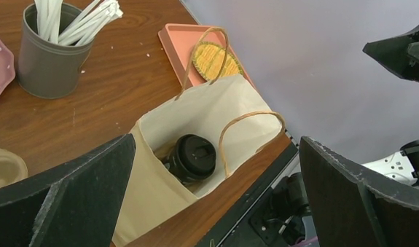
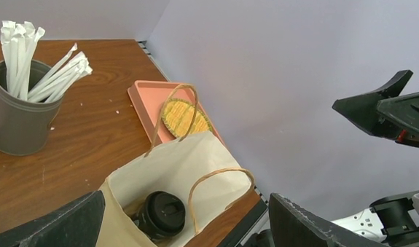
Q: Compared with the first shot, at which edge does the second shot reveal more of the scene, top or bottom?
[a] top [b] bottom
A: [a] top
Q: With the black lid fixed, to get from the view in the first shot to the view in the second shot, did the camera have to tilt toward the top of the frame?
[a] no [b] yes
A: [b] yes
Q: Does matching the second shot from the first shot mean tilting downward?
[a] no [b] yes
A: [a] no
